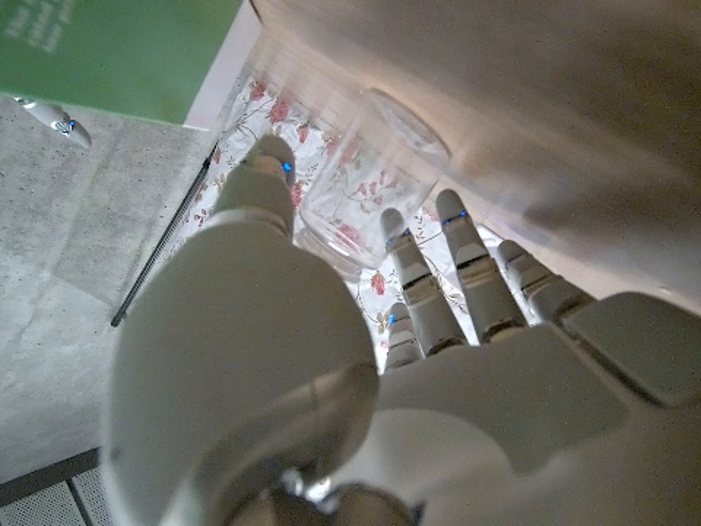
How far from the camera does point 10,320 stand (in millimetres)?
942

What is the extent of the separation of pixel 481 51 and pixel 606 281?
13.9 centimetres

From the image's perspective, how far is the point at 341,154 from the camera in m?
0.14

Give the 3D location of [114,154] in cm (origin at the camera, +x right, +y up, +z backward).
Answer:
(-58.3, 24.9, -88.0)

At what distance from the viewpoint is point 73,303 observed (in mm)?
1031

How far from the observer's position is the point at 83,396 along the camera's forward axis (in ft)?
4.12

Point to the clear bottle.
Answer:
(357, 161)

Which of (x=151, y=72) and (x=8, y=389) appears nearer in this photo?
(x=151, y=72)

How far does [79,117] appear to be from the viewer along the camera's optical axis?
79.3cm

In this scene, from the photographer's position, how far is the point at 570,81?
0.160 ft

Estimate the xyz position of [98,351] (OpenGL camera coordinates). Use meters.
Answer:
(-0.850, -0.279, -1.190)

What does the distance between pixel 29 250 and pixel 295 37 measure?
105.2 centimetres

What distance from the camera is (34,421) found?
3.858ft

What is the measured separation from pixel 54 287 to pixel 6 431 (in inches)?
21.24

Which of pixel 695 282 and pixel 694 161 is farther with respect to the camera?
pixel 695 282

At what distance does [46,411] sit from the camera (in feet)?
3.88

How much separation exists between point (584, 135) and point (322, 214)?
3.91 inches

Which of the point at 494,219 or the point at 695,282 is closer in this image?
the point at 695,282
